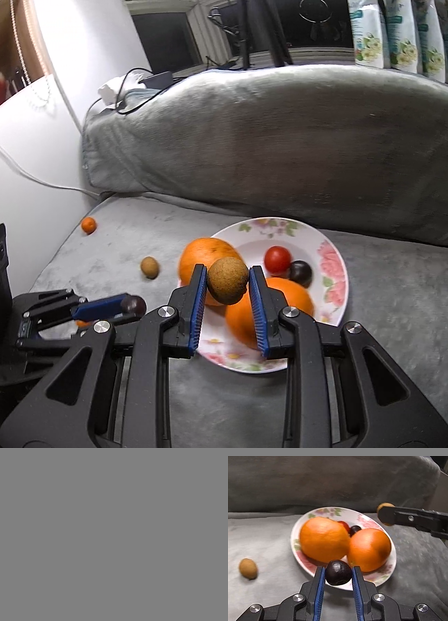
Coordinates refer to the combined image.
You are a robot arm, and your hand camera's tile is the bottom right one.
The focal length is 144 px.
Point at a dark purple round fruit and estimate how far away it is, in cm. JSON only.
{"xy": [338, 574], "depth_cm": 11.3}
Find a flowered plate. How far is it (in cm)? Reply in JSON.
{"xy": [364, 518], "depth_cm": 29.4}
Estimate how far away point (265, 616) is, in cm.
6.3
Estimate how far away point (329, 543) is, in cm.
17.1
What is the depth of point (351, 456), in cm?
25.2
